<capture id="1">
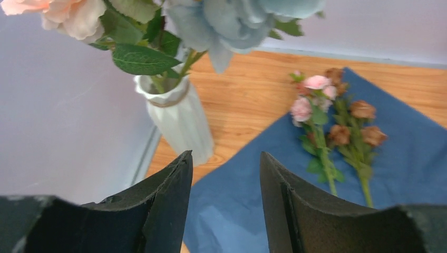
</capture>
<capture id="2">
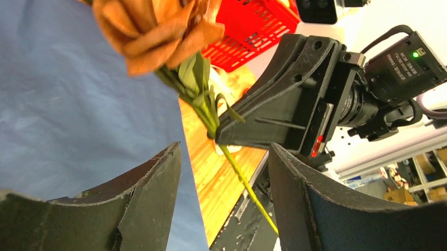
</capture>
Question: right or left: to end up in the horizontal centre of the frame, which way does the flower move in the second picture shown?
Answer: right

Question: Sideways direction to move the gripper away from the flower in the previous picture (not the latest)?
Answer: left

